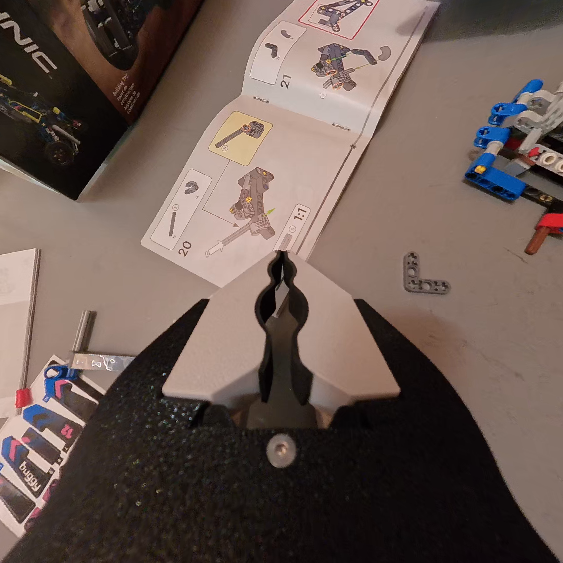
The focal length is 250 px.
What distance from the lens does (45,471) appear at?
0.138m

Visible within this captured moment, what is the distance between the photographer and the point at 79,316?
15.9 cm

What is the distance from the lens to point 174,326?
0.279ft

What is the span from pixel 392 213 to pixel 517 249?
7.1 centimetres

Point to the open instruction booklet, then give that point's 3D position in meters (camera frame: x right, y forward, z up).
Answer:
[276, 137], at (-0.003, 0.165, 0.096)

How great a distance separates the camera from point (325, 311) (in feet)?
0.300

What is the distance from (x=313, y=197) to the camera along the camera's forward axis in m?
0.154

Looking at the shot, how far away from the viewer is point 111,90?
16.6 centimetres

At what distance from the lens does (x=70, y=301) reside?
16.2 cm

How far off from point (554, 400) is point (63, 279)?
11.38 inches

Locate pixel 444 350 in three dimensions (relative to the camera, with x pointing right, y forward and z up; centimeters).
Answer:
(8.8, 13.2, -3.7)

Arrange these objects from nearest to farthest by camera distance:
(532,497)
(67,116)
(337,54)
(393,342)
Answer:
(393,342), (532,497), (67,116), (337,54)

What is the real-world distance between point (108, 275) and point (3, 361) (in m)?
0.078

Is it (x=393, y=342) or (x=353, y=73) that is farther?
(x=353, y=73)

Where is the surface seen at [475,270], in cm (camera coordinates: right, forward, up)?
(11.1, 14.0, 0.6)

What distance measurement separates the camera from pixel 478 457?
2.07 inches

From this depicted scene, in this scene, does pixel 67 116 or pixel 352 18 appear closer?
pixel 67 116

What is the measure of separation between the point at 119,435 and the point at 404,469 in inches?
2.39
